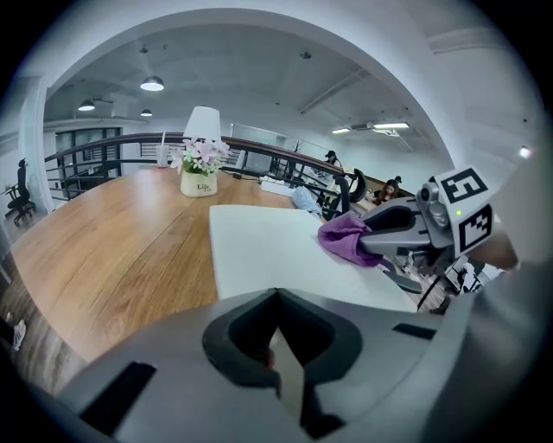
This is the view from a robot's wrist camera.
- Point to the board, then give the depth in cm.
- (267, 247), 17 cm
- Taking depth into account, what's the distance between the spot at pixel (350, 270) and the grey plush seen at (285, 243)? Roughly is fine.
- I can't answer that: there isn't a grey plush in the photo.
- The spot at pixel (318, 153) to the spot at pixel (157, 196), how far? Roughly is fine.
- 607 cm
